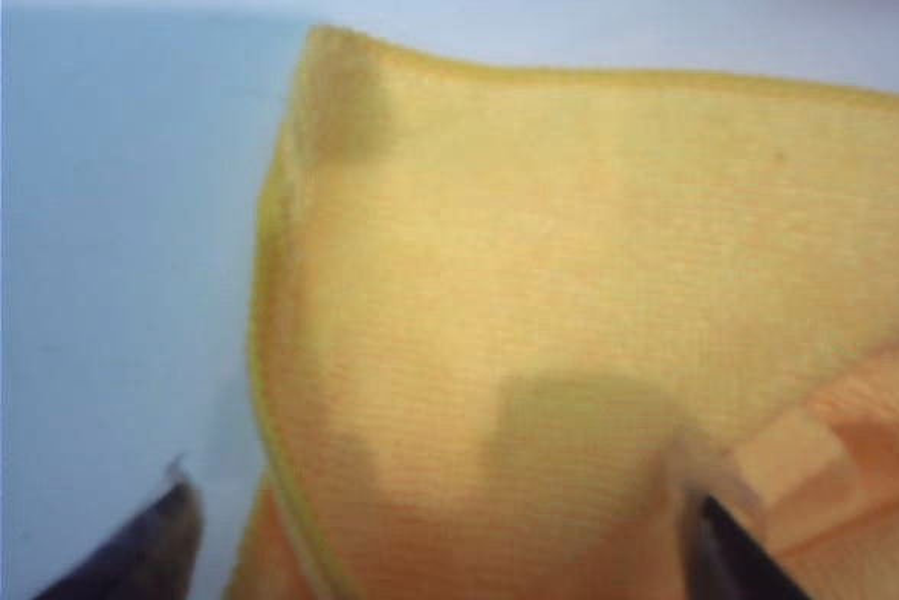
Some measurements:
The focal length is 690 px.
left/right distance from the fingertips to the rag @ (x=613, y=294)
Should be 1.2 in right.
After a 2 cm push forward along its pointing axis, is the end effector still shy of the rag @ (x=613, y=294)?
Yes
